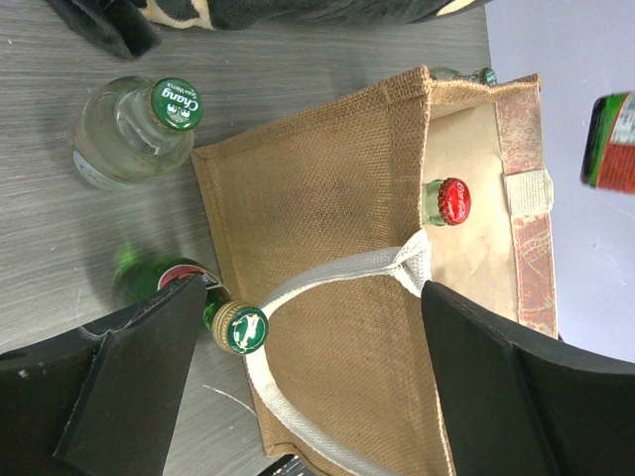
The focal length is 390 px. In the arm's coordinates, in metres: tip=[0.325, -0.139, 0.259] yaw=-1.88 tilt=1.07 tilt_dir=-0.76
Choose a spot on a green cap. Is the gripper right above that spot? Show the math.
Green cap: at (177, 106)
Going straight down, the gripper lands at: (169, 267)
Error right in the image ~ -0.026 m (as if seen from straight overhead; perspective puts the point's pixel right of the landing spot)
Error up in the image ~ 0.084 m
Image right, in the arm's axes = (cos(yaw), sin(yaw)) = (cos(-1.88), sin(-1.88)) = (-0.304, -0.953)
Image up, in the arm's axes = (-sin(yaw), cos(yaw)) = (0.953, -0.304)
Move = error right * image right + error up * image up = -0.026 * (-0.304, -0.953) + 0.084 * (0.953, -0.304) = (0.088, -0.001) m
Target = tip + move = (0.325, -0.139) + (0.088, -0.001) = (0.413, -0.140) m
Distance to move = sqrt(0.088**2 + (-0.001)**2) = 0.088 m
Lined up (within 0.02 m)? 0.088 >= 0.02, so no
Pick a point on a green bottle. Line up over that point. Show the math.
Green bottle: at (239, 326)
Going straight down, the gripper lands at: (169, 267)
Error right in the image ~ 0.003 m
Error up in the image ~ -0.027 m
Image right, in the arm's axes = (cos(yaw), sin(yaw)) = (cos(-1.88), sin(-1.88)) = (-0.304, -0.953)
Image up, in the arm's axes = (-sin(yaw), cos(yaw)) = (0.953, -0.304)
Move = error right * image right + error up * image up = 0.003 * (-0.304, -0.953) + (-0.027) * (0.953, -0.304) = (-0.027, 0.005) m
Target = tip + move = (0.325, -0.139) + (-0.027, 0.005) = (0.298, -0.134) m
Distance to move = sqrt((-0.027)**2 + 0.005**2) = 0.027 m
Lined up to begin with (within 0.02 m)? 0.027 >= 0.02, so no
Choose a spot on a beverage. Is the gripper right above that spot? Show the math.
Beverage: at (131, 136)
Going straight down, the gripper lands at: (169, 267)
Error right in the image ~ -0.040 m
Error up in the image ~ 0.074 m
Image right, in the arm's axes = (cos(yaw), sin(yaw)) = (cos(-1.88), sin(-1.88)) = (-0.304, -0.953)
Image up, in the arm's axes = (-sin(yaw), cos(yaw)) = (0.953, -0.304)
Move = error right * image right + error up * image up = -0.040 * (-0.304, -0.953) + 0.074 * (0.953, -0.304) = (0.083, 0.016) m
Target = tip + move = (0.325, -0.139) + (0.083, 0.016) = (0.408, -0.123) m
Distance to move = sqrt(0.083**2 + 0.016**2) = 0.085 m
Lined up (within 0.02 m)? 0.085 >= 0.02, so no
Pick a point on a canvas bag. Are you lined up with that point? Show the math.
Canvas bag: at (316, 187)
Going straight down, the gripper lands at: (169, 267)
Error right in the image ~ 0.075 m
Error up in the image ~ 0.055 m
Image right, in the arm's axes = (cos(yaw), sin(yaw)) = (cos(-1.88), sin(-1.88)) = (-0.304, -0.953)
Image up, in the arm's axes = (-sin(yaw), cos(yaw)) = (0.953, -0.304)
Move = error right * image right + error up * image up = 0.075 * (-0.304, -0.953) + 0.055 * (0.953, -0.304) = (0.030, -0.088) m
Target = tip + move = (0.325, -0.139) + (0.030, -0.088) = (0.355, -0.227) m
Distance to move = sqrt(0.030**2 + (-0.088)**2) = 0.093 m
Lined up (within 0.02 m)? 0.093 >= 0.02, so no
